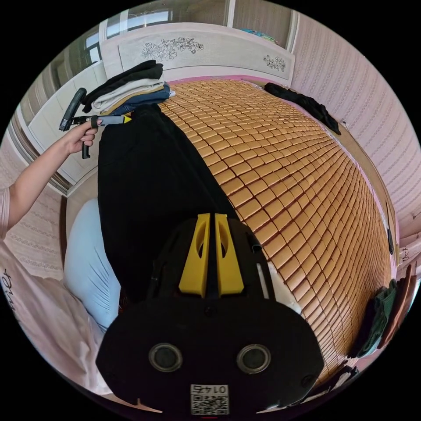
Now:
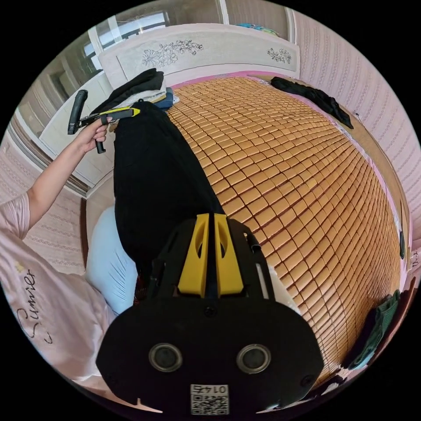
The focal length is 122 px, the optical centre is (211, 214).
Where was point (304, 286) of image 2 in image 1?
[314, 278]
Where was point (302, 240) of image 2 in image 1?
[309, 233]
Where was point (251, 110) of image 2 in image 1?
[249, 109]
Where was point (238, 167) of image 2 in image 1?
[243, 158]
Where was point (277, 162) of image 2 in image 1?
[278, 158]
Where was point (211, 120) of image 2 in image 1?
[210, 114]
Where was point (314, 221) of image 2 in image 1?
[316, 215]
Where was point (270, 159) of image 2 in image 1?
[271, 154]
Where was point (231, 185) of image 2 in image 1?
[237, 174]
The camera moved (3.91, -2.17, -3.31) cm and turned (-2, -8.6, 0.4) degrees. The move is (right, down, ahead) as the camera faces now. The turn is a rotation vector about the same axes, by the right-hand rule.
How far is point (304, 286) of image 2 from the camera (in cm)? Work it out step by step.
In image 1: (314, 278)
Lens distortion: too large to triangulate
Estimated depth ≈ 16.5 cm
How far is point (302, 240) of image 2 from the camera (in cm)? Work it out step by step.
In image 1: (309, 233)
Lens distortion: too large to triangulate
Estimated depth ≈ 19.3 cm
